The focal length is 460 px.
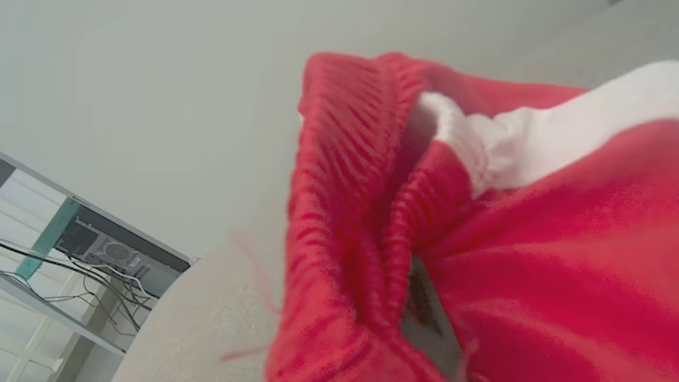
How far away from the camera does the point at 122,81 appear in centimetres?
74.6

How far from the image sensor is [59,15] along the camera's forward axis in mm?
679

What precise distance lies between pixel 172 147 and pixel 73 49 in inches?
7.95

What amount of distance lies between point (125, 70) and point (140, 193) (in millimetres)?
296

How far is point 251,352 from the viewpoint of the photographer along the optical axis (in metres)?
0.308

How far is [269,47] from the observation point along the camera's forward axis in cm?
64.8

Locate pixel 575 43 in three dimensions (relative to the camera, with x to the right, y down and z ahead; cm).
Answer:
(13.6, -8.5, 26.3)

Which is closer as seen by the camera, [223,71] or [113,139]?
[223,71]

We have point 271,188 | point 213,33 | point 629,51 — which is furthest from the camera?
point 271,188

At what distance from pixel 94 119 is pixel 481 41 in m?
0.637

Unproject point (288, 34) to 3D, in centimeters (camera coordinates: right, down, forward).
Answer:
(-6.6, -20.5, 63.0)

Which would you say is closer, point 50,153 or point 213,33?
point 213,33

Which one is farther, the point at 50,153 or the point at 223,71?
the point at 50,153

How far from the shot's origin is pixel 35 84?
0.785 metres

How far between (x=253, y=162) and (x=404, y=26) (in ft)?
1.182

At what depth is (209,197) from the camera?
0.914 metres

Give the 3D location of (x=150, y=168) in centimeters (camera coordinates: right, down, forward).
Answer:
(-34.7, -4.1, 88.3)

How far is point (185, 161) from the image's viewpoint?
33.57 inches

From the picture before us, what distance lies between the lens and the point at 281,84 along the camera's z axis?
2.258 feet

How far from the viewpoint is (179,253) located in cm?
107.7

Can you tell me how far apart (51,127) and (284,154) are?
1.385 ft

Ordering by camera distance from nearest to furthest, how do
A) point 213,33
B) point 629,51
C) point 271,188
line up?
point 629,51, point 213,33, point 271,188

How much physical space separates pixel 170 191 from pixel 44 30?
334mm
